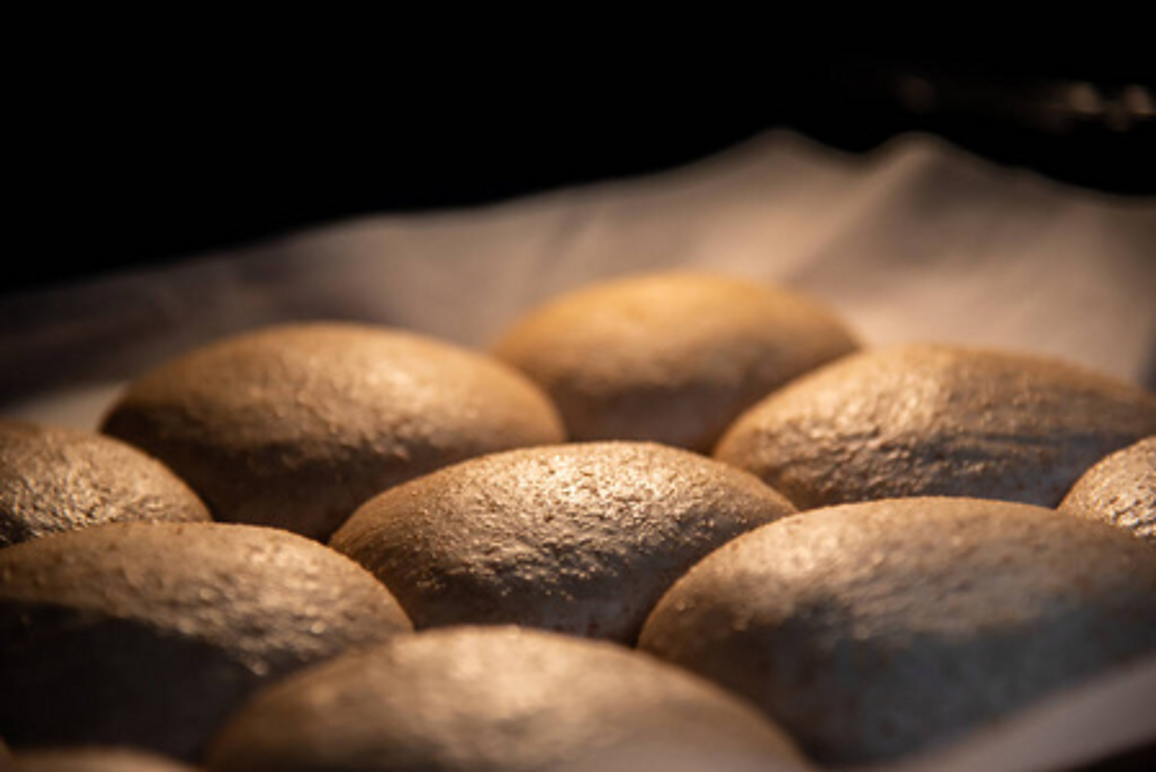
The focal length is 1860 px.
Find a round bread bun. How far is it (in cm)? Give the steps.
Position in the image: (552, 536)
Endpoints: (341, 551), (789, 505)
Size in the image = √((789 − 341)² + (551 − 505)²) = 450 px
True size ≈ 8.7 cm
Depth = focal length × true size / size in the image = 1860 × 8.7 / 450 = 36.0 cm
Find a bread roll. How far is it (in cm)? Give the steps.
Position in the image: (325, 418)
Endpoints: (104, 428), (552, 407)
Size in the image = √((552 − 104)² + (428 − 407)²) = 448 px
True size ≈ 10.2 cm
Depth = focal length × true size / size in the image = 1860 × 10.2 / 448 = 42.3 cm
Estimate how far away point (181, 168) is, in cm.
56.2
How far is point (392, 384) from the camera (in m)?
0.429
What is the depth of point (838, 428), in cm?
40.5
